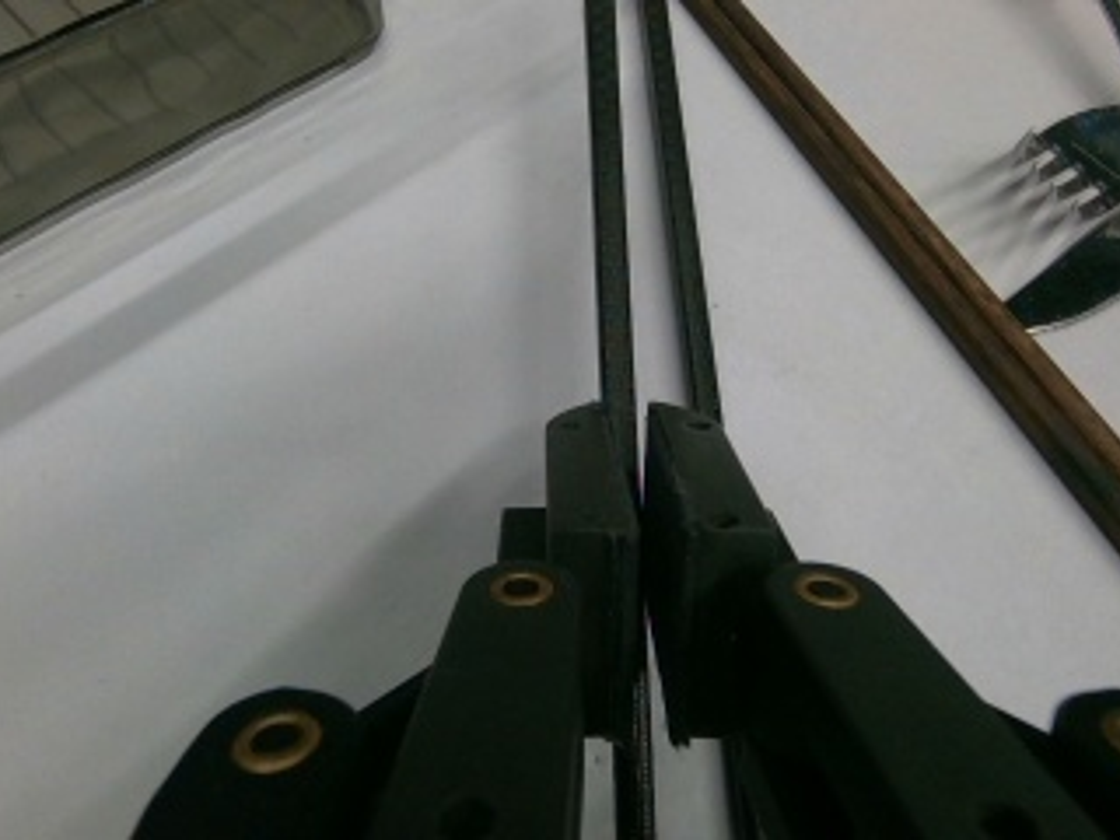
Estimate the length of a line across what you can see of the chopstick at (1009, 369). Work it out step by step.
Physical size ≈ 1.3 cm
Edge pixels: (988, 387), (1037, 348)
Size in pixels = √((1037 − 988)² + (387 − 348)²) = 63 px
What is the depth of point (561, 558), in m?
0.079
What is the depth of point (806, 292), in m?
0.155
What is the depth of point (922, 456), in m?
0.143
